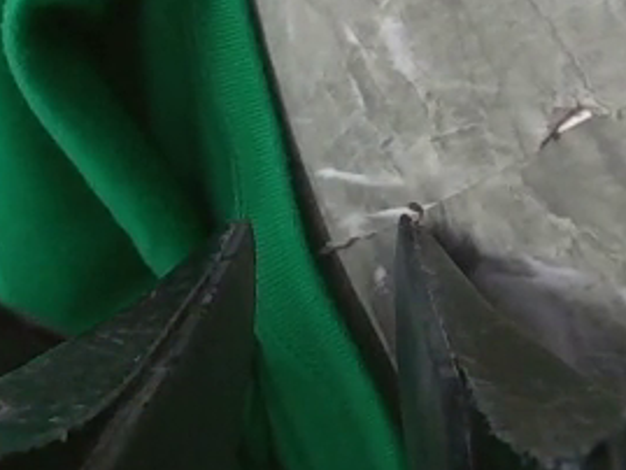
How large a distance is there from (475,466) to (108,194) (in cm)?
13.7

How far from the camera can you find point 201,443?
113 mm

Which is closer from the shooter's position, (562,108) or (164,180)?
(562,108)

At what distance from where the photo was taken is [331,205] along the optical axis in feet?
0.556

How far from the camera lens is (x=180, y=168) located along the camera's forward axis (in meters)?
0.195

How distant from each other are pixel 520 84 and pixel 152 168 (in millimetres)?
92

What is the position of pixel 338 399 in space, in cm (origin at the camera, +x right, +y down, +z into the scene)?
(0.5, 3.0, 17.2)

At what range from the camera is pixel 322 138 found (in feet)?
0.544

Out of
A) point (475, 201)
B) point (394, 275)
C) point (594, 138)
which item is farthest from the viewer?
point (394, 275)

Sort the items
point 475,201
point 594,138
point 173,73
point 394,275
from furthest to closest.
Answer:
point 173,73 > point 394,275 > point 475,201 > point 594,138

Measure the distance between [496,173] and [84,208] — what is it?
0.103m

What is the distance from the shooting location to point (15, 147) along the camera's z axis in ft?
0.643

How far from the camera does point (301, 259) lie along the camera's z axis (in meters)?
0.172

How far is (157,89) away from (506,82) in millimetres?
91

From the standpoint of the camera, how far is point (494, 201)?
0.437 feet

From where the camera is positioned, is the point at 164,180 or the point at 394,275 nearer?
the point at 394,275

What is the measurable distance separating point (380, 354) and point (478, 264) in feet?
0.121

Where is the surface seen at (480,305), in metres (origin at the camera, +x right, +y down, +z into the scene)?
(0.020, 0.008, 0.107)

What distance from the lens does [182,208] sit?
19.2 centimetres

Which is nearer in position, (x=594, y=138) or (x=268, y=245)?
(x=594, y=138)

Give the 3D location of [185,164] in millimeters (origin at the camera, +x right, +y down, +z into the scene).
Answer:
(-27, -15, 194)

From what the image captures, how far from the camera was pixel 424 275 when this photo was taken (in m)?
0.120

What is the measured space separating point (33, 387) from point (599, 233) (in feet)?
0.237
